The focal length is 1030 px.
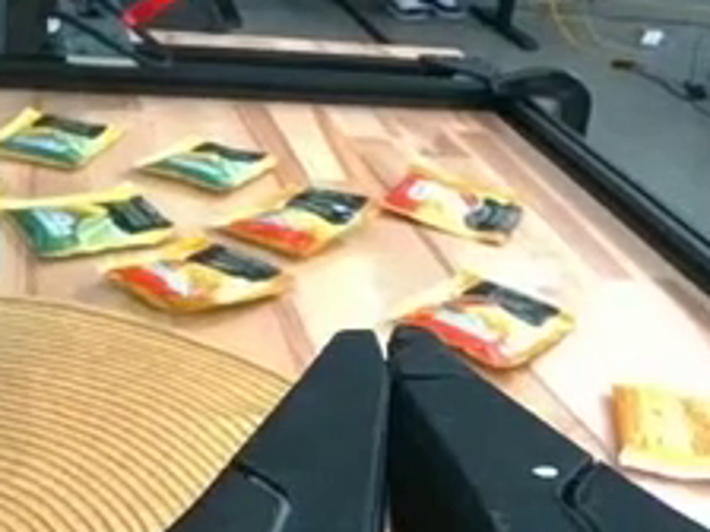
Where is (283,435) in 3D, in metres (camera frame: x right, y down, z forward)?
(-0.006, 0.013, 0.080)

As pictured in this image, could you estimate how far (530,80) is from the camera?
0.797 meters

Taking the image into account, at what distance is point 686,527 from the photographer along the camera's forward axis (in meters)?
0.068

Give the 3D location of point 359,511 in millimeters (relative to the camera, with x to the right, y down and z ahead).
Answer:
(0, 16, 68)

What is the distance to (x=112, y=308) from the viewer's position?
0.457 metres

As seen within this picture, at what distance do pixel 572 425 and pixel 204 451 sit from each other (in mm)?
153

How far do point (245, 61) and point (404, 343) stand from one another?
720mm

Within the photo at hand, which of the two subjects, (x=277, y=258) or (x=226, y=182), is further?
(x=226, y=182)

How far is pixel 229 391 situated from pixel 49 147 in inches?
10.71

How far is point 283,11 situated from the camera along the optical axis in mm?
3813

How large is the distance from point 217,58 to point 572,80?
277 millimetres

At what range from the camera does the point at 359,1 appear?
4310 millimetres

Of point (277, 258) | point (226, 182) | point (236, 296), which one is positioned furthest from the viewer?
point (226, 182)

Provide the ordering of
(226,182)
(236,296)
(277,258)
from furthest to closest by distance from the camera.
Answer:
1. (226,182)
2. (277,258)
3. (236,296)

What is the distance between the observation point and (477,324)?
19.02 inches

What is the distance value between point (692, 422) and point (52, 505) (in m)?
0.257

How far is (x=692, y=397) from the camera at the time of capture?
44.9 centimetres

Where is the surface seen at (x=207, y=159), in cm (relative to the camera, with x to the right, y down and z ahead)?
(-9.2, -6.6, 62.7)

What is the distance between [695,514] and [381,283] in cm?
19.2

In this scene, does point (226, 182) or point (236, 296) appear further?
point (226, 182)

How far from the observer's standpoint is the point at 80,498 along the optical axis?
1.115 ft

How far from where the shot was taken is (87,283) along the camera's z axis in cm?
47.5
